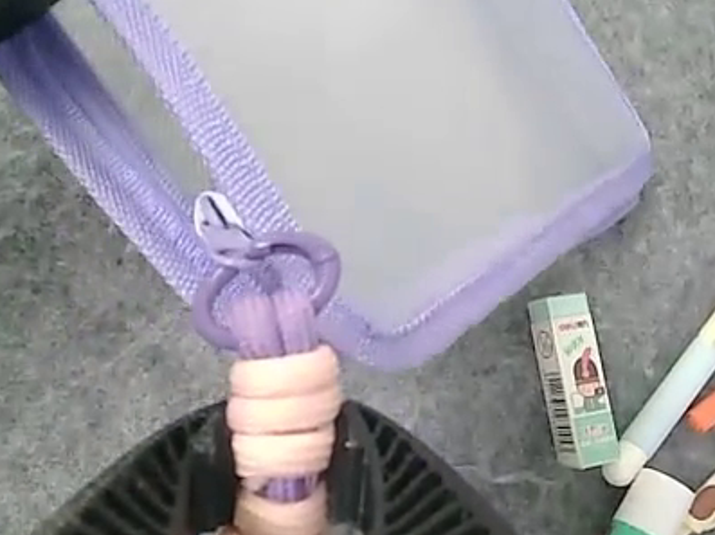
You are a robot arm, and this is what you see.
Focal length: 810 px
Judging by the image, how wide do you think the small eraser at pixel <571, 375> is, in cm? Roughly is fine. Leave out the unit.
2
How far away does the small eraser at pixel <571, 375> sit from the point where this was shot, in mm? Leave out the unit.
283
